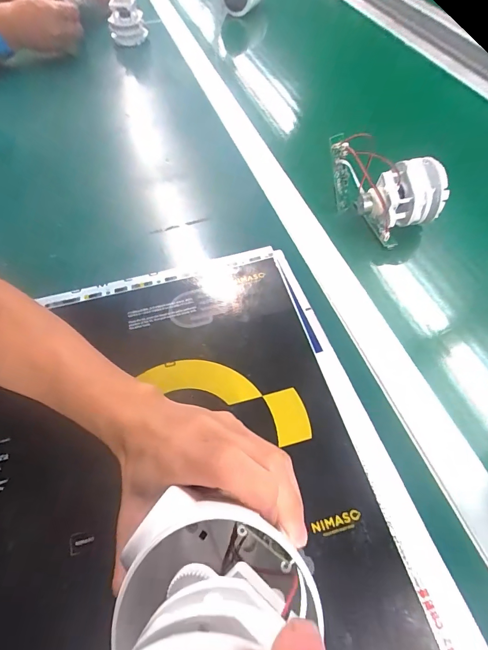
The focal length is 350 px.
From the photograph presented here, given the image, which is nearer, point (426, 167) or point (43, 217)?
point (426, 167)

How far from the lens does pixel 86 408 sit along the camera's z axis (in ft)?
0.800

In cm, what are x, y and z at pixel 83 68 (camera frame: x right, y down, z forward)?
(-29.8, -47.6, 64.7)

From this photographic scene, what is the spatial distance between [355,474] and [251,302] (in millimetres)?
178

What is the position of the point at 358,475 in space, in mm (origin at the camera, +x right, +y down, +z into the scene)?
(86, 113, 258)

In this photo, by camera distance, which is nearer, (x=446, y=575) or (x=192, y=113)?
(x=446, y=575)

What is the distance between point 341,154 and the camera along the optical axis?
1.293 ft

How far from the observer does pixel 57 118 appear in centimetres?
70.1

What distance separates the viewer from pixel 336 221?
1.486ft

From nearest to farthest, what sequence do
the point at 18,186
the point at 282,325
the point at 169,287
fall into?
the point at 282,325 < the point at 169,287 < the point at 18,186

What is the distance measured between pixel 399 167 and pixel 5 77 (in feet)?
2.479

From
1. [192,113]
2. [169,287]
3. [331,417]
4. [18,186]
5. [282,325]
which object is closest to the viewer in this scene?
[331,417]

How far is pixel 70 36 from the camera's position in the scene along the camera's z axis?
630mm

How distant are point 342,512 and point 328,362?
0.390ft

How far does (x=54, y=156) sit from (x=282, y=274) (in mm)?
675

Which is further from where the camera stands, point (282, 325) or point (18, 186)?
point (18, 186)

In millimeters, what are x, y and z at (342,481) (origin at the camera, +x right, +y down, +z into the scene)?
(74, 118, 259)

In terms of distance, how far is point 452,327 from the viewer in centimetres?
102.5

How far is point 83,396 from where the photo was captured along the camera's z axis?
0.244 meters

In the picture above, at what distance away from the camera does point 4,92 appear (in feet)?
2.243

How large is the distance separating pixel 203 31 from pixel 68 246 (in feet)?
4.149

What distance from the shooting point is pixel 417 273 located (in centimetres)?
101.3

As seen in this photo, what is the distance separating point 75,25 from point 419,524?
2.986 feet
